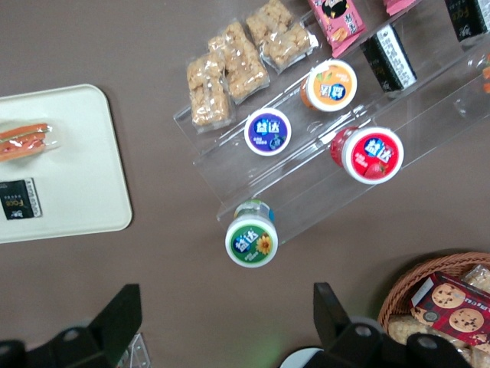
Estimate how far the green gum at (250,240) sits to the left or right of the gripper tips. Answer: Right by 0.011 m.
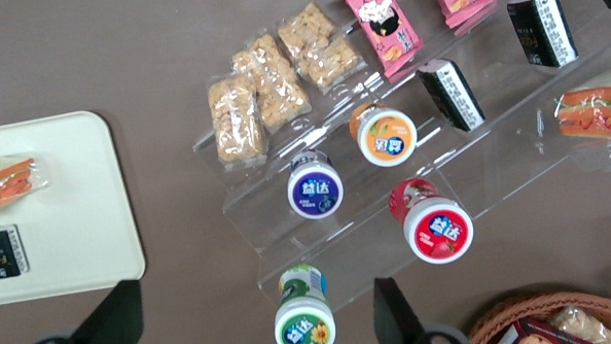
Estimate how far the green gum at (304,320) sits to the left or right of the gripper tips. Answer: Right by 0.025 m.
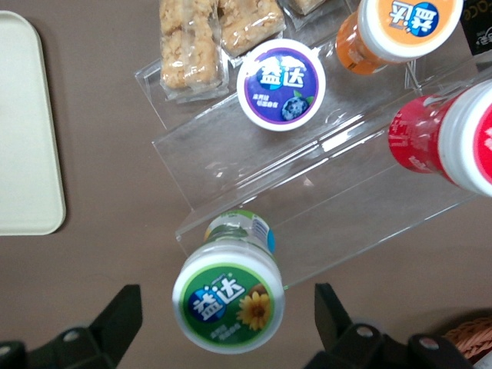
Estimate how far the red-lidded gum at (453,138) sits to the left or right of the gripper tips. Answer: Right by 0.099 m.
